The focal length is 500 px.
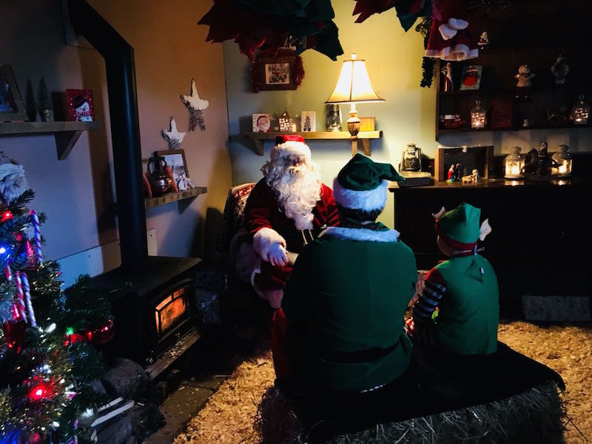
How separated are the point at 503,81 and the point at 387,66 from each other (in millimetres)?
865

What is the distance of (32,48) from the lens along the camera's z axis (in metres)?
2.24

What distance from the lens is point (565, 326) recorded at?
3.29 metres

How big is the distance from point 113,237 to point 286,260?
1007 mm

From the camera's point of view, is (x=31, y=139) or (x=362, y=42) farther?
(x=362, y=42)

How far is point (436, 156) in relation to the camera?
12.0 ft

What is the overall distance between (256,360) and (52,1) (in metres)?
2.17

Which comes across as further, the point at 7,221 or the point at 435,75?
the point at 435,75

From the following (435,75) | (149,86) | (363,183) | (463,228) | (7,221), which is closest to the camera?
(7,221)

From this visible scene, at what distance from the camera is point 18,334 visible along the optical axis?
1.47m

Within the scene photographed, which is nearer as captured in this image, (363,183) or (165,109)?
(363,183)

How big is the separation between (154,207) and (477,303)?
6.97 ft

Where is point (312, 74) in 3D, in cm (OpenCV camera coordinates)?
(14, -120, 404)

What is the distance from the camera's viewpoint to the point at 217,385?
2701 mm

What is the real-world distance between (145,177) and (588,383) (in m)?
2.71

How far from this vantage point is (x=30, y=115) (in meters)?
2.23

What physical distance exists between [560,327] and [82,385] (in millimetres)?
2960

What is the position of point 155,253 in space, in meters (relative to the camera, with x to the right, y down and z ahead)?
(-0.93, 0.21, 3.29)

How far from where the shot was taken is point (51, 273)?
1627 mm

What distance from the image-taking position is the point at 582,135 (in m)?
3.66

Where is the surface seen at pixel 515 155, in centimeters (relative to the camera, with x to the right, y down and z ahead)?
(160, -49, 361)

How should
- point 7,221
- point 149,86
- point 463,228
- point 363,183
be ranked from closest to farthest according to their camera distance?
1. point 7,221
2. point 363,183
3. point 463,228
4. point 149,86

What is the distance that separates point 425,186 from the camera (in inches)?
133
